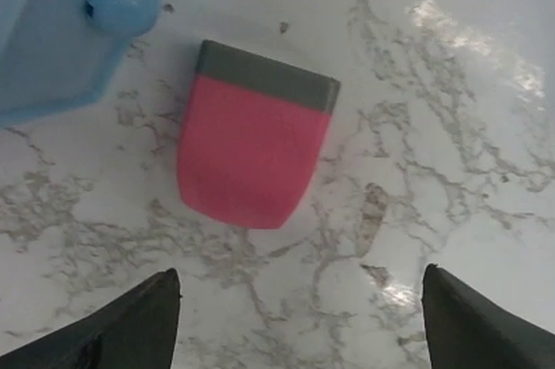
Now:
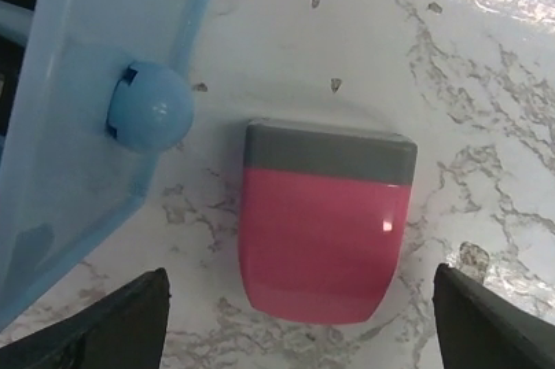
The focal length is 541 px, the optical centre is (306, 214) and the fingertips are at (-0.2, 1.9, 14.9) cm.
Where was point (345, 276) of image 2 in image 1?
[265, 184]
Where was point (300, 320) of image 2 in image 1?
[219, 219]
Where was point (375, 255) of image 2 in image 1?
[293, 172]
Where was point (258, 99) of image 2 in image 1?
[215, 27]
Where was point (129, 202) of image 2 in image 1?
[87, 94]
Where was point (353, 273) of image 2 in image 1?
[272, 184]
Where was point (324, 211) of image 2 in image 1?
[256, 124]
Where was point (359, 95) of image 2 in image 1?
[301, 40]
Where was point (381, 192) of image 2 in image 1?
[305, 116]
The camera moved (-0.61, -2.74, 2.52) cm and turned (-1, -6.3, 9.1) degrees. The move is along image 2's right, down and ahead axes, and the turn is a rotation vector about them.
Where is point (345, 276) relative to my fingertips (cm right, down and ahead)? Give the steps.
In image 1: (265, 184)
Lens distortion: small
Corrected for the turn = (265, 184) rotated by (1, 6.3, -9.1) degrees = (319, 177)
Shift in y = 177 - 276 = -99 px
Pixels from centre = 177 - 214 = -37 px
Depth = (focal length * move down - pixels from centre * move ahead) / shift = (541 * (-2.74) - (-37) * 2.52) / (-99) = (-1482.34 - (-93.24)) / (-99) = -1389.1 / (-99) = 14.0 cm
Right of the camera = (x - centre x) * depth / focal length = (345 - 306) * 14.0 / 541 = 1.0 cm
Down from the camera = (y - centre y) * depth / focal length = (276 - 214) * 14.0 / 541 = 1.6 cm
Offset = (right, down, depth) - fingertips = (1.0, 1.6, 14.0) - (-0.2, 1.9, 14.9) = (1.2, -0.3, -0.9) cm
Between the fingers? yes
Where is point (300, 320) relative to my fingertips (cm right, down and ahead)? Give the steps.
In image 1: (219, 219)
Lens distortion: small
Corrected for the turn = (219, 219) rotated by (1, 6.3, -9.1) degrees = (280, 218)
Shift in y = 218 - 320 = -102 px
Pixels from centre = 218 - 214 = 4 px
Depth = (focal length * move down - pixels from centre * move ahead) / shift = (541 * (-2.74) - 4 * 2.52) / (-102) = (-1482.34 - 10.08) / (-102) = -1492.42 / (-102) = 14.6 cm
Right of the camera = (x - centre x) * depth / focal length = (300 - 306) * 14.6 / 541 = -0.2 cm
Down from the camera = (y - centre y) * depth / focal length = (320 - 214) * 14.6 / 541 = 2.9 cm
Offset = (right, down, depth) - fingertips = (-0.2, 2.9, 14.6) - (-0.2, 1.9, 14.9) = (0.0, 1.0, -0.3) cm
Between the fingers? yes
